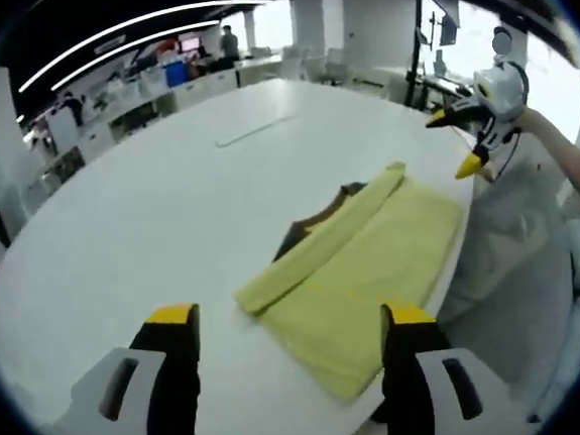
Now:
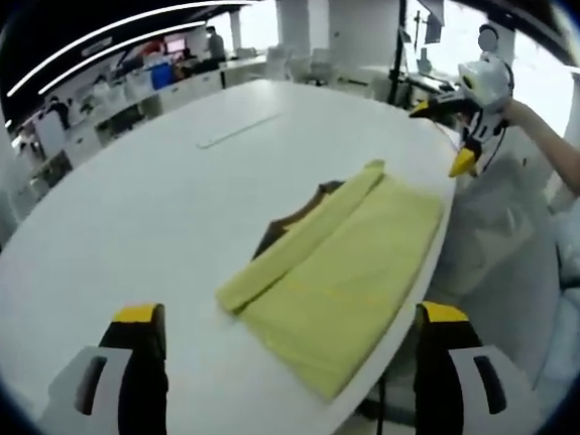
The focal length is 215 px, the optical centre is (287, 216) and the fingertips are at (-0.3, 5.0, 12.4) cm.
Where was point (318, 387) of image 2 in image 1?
[336, 391]
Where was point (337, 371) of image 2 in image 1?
[356, 375]
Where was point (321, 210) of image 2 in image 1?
[343, 212]
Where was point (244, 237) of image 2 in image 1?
[262, 238]
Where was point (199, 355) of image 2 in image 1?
[216, 357]
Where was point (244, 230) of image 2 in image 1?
[264, 231]
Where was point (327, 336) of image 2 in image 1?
[347, 340]
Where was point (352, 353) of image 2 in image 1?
[372, 357]
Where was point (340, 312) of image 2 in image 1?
[361, 316]
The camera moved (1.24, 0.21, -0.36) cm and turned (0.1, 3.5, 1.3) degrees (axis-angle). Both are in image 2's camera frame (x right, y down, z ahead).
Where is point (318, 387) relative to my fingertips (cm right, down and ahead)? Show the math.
In image 1: (336, 391)
Lens distortion: too large to triangulate
Depth by eye ≈ 16.3 cm
Right of the camera ≈ 3.1 cm
Down from the camera ≈ 17.3 cm
Offset = (right, down, depth) − fingertips = (3.1, 17.3, 16.3) − (-0.3, 5.0, 12.4) = (3.4, 12.3, 3.9) cm
Would closing now pinch that exact spot? no
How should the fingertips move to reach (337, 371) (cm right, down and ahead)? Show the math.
In image 1: (356, 375)
Lens distortion: too large to triangulate
Depth by eye ≈ 17.1 cm
Right of the camera ≈ 5.0 cm
Down from the camera ≈ 15.8 cm
Offset = (right, down, depth) − fingertips = (5.0, 15.8, 17.1) − (-0.3, 5.0, 12.4) = (5.3, 10.8, 4.7) cm
Would closing now pinch that exact spot? no
